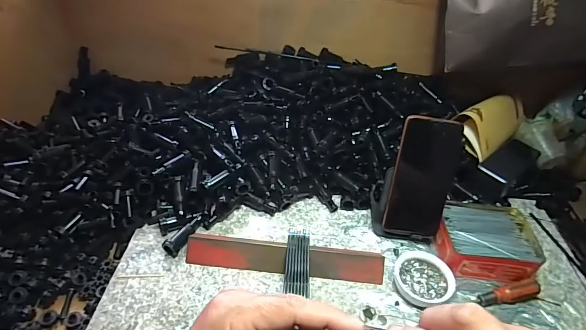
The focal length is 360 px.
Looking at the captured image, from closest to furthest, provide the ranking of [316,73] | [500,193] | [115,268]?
[115,268]
[500,193]
[316,73]

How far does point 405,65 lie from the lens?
2.396 ft

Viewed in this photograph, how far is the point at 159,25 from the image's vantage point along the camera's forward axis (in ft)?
2.397

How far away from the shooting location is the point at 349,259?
0.491m

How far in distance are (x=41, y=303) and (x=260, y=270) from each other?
0.273 meters

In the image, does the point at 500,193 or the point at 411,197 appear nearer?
the point at 500,193

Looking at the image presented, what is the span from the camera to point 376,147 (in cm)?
62.7

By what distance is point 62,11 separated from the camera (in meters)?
0.721

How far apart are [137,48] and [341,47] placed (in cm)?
42.7

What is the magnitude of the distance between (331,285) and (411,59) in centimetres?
48.3

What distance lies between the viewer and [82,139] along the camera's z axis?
0.568 m

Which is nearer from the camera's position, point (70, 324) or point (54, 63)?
point (70, 324)

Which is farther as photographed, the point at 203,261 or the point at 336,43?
the point at 336,43

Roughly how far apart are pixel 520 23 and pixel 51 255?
78.2cm

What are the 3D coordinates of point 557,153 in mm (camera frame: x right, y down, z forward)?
(493, -22, 674)

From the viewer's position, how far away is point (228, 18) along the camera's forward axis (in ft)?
2.297

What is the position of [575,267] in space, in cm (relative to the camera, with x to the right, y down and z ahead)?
(40.7, 14.7, 52.1)

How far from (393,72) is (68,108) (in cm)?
65.5

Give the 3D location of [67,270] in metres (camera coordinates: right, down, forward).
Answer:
(-0.299, 0.140, 0.479)

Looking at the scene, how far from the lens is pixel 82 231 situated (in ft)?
1.671

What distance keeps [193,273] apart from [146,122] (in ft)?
0.891

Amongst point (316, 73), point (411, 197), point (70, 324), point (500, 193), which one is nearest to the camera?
point (70, 324)

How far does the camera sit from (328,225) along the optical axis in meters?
0.553
